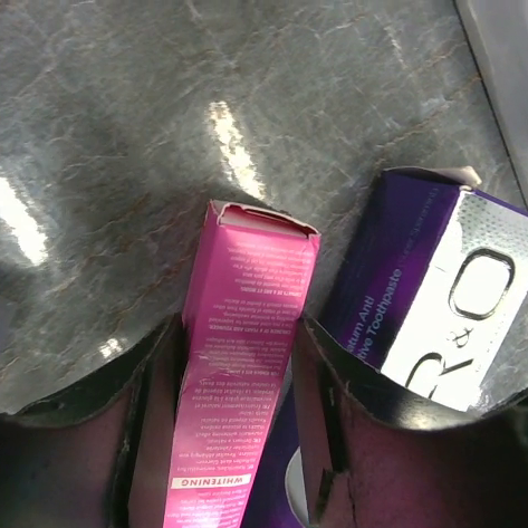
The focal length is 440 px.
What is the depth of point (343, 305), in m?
0.169
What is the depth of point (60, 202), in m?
0.137
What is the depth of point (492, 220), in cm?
13.6
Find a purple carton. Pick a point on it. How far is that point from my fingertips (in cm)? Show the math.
Where the fingertips would meet: at (237, 324), depth ≈ 14.9 cm
Purple carton: at (442, 259), depth ≈ 13.5 cm
Ahead = object depth - fingertip depth = 13.5 - 14.9 = -1.4 cm
Right of the fingertips ≈ 6.4 cm
Down from the fingertips ≈ -2.2 cm
Straight-line distance = √(ahead² + right² + down²) = √((-1.4)² + 6.4² + (-2.2)²) = 6.9 cm
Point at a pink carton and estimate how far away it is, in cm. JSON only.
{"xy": [256, 256], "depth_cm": 12.2}
